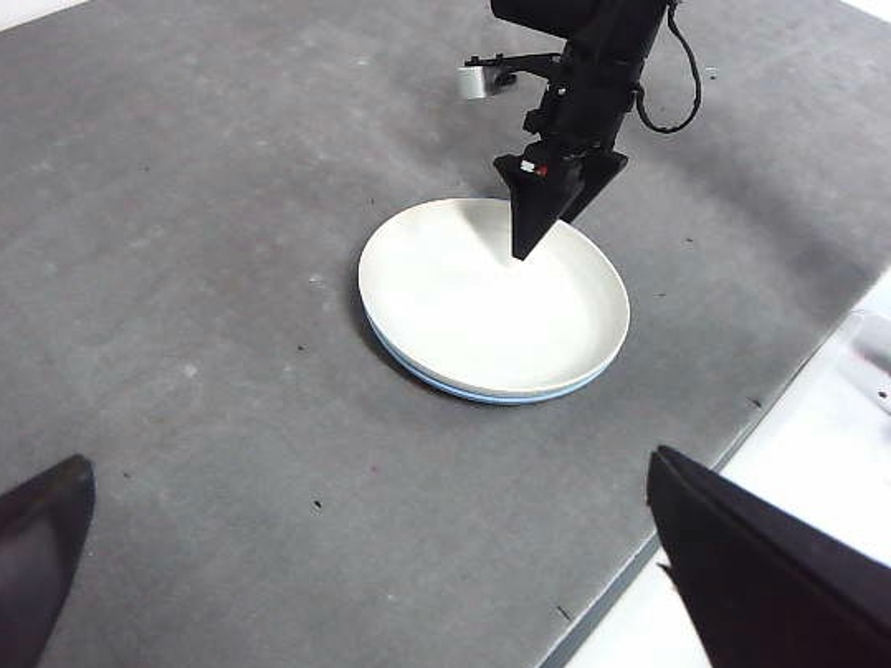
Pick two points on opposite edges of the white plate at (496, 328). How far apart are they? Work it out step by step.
Actual size ≈ 19.9 cm
Edges: (362, 255), (618, 347)
Apparent size = √((618 − 362)² + (347 − 255)²) = 272 px
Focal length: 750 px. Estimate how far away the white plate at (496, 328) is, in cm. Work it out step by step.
Depth = focal length × actual size / apparent size = 750 × 19.9 / 272 = 54.9 cm
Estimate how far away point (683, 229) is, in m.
0.650
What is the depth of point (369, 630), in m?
0.425
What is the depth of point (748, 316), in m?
0.590
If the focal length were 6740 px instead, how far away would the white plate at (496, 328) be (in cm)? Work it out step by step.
Depth = focal length × actual size / apparent size = 6740 × 19.9 / 272 = 493.1 cm
